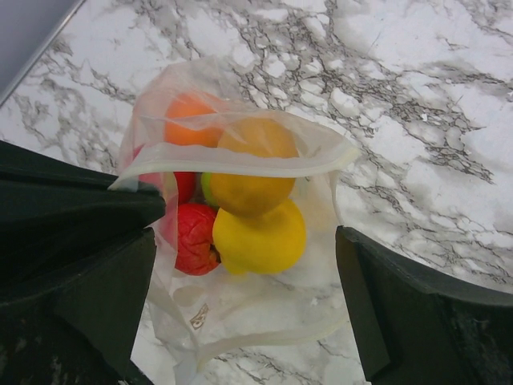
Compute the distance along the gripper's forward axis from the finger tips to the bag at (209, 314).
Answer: 1.4 in
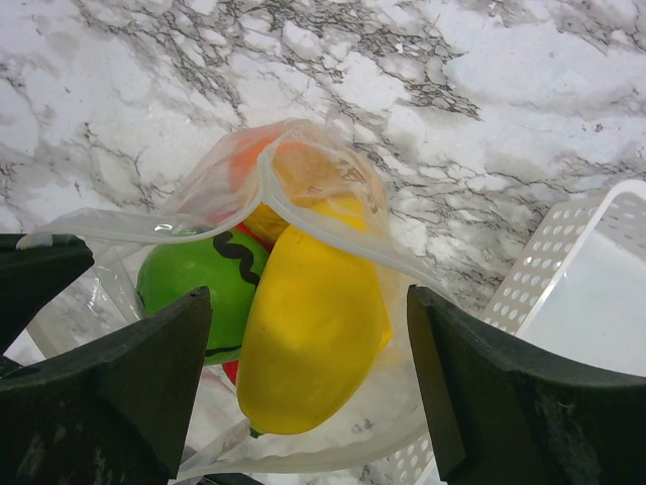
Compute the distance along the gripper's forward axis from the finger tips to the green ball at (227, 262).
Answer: 1.8 in
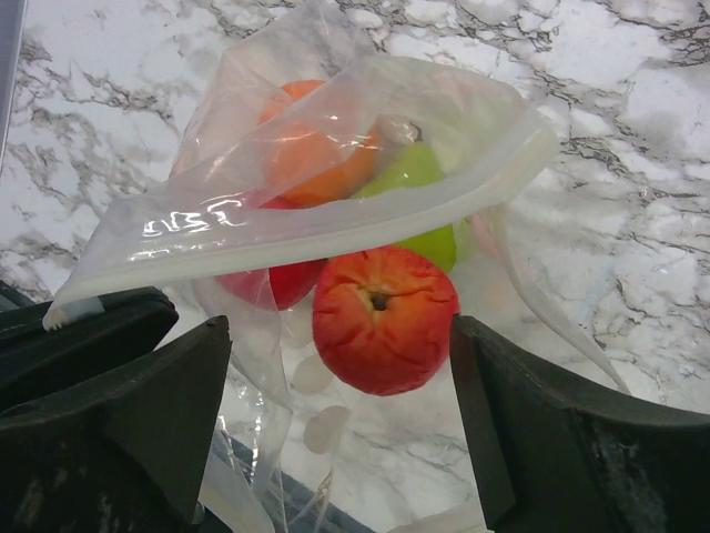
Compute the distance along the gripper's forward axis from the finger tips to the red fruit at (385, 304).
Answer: 0.7 in
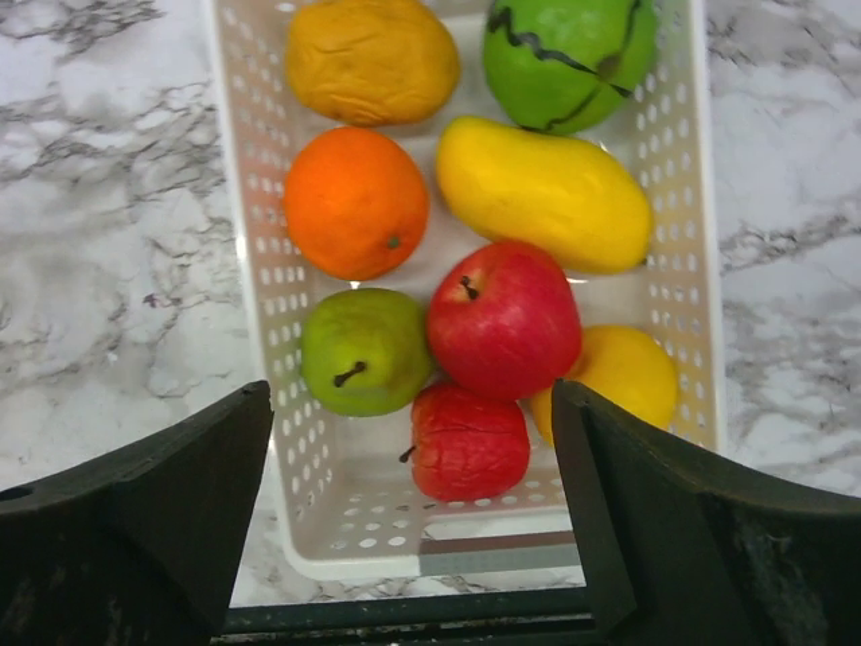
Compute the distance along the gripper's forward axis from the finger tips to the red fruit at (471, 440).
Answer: 1.8 in
